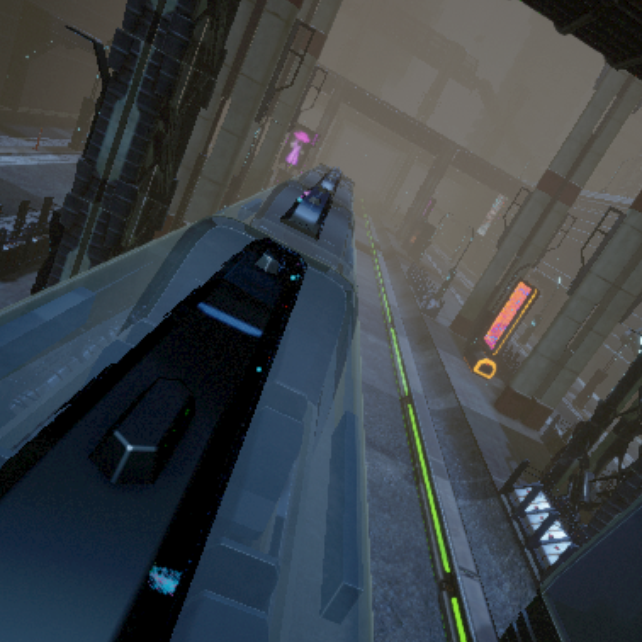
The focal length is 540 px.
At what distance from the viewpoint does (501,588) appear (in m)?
12.0

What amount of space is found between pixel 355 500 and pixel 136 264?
39.3ft

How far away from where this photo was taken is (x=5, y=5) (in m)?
27.0

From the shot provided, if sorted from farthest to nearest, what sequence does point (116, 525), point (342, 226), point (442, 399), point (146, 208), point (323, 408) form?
point (442, 399) → point (323, 408) → point (342, 226) → point (146, 208) → point (116, 525)

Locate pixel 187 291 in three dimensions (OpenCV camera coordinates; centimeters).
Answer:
(-145, -29, 615)

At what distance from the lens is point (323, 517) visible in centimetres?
1218

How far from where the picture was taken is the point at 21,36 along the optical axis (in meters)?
28.4

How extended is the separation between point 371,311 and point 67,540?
3137 centimetres

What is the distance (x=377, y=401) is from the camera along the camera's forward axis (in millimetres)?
20126

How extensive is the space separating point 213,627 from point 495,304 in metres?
28.9

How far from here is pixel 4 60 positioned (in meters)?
28.7

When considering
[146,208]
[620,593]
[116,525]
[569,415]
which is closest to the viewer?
[116,525]

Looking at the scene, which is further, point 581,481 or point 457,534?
point 581,481

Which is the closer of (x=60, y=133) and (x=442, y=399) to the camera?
(x=442, y=399)

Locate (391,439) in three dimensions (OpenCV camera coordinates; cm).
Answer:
(238, 401, 1770)

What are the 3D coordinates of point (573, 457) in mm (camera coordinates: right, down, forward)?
(7233, 3953, 14836)

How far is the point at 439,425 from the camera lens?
20.0m

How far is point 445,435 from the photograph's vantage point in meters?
19.3

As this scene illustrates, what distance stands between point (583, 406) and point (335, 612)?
31.8 meters

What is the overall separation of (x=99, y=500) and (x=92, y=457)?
0.51 feet

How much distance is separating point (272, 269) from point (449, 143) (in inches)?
2476

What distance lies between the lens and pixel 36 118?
100 feet
